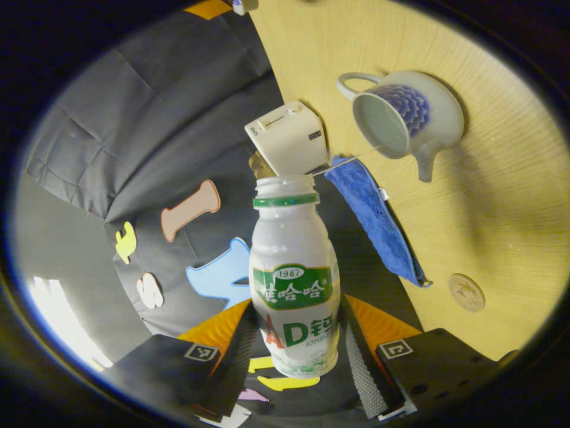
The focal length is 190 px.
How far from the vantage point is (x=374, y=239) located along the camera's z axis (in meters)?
0.46

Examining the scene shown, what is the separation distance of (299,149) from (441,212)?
0.36 metres

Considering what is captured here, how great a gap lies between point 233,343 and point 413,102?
196mm

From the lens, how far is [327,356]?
0.357ft

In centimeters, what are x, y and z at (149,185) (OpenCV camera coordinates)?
(-69.7, -16.6, 78.3)

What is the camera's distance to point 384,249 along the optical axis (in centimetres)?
42.7

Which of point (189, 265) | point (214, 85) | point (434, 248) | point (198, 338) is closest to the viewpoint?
point (198, 338)

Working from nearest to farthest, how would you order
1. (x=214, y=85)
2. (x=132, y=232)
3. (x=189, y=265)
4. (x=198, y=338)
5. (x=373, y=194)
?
(x=198, y=338)
(x=373, y=194)
(x=214, y=85)
(x=189, y=265)
(x=132, y=232)

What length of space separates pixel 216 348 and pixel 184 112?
31.89 inches

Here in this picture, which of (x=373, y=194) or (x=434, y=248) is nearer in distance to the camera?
(x=434, y=248)

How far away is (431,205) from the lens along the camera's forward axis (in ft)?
0.70

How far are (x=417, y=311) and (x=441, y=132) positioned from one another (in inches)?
26.99

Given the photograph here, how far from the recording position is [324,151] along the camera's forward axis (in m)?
0.51

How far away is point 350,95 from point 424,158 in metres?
0.08

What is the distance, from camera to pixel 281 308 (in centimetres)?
9.9

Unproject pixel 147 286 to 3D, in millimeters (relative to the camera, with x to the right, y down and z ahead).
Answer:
(-727, 423, 730)

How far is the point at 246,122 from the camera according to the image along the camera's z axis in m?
0.68

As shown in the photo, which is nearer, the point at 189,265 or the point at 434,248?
the point at 434,248

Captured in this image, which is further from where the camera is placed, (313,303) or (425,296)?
(425,296)

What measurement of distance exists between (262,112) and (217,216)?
20.22 inches

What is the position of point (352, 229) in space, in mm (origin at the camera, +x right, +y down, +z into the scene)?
(211, 54, 568)

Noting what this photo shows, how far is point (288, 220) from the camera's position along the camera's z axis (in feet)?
0.34

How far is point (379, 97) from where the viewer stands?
0.301ft
